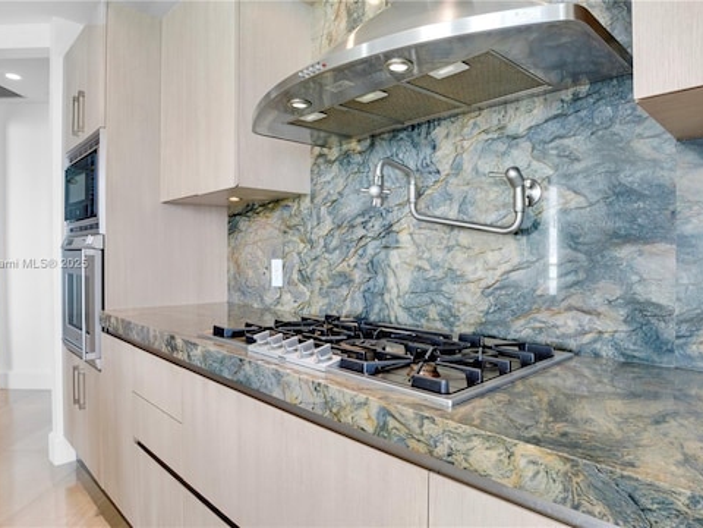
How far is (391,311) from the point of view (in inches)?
67.6

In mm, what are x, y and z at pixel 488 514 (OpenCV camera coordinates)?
(193, 350, 701)

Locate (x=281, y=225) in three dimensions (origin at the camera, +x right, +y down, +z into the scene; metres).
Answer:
(-0.30, -0.17, 2.21)

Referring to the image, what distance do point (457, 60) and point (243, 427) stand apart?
38.4 inches

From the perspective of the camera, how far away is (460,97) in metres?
1.37

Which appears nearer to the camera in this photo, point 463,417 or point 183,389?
point 463,417

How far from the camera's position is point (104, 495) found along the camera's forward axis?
2233 millimetres

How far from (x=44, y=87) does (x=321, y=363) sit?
403cm

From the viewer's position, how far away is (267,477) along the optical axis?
3.71 feet

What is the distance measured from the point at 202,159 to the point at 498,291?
1.26m

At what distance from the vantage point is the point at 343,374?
3.31 ft

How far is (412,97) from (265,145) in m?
0.72

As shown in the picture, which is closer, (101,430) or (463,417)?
(463,417)

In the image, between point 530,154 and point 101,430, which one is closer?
point 530,154

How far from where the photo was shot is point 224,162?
1877 millimetres

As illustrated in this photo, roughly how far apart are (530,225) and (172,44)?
174 centimetres

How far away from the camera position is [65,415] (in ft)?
8.69

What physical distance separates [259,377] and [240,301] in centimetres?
135

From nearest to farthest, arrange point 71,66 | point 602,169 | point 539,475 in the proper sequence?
point 539,475, point 602,169, point 71,66

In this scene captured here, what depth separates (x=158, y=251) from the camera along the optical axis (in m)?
2.30

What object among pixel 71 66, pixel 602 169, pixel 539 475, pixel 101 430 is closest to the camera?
pixel 539 475

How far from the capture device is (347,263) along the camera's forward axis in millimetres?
1882

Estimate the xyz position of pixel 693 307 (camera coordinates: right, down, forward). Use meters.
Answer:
(0.73, 0.09, 1.05)
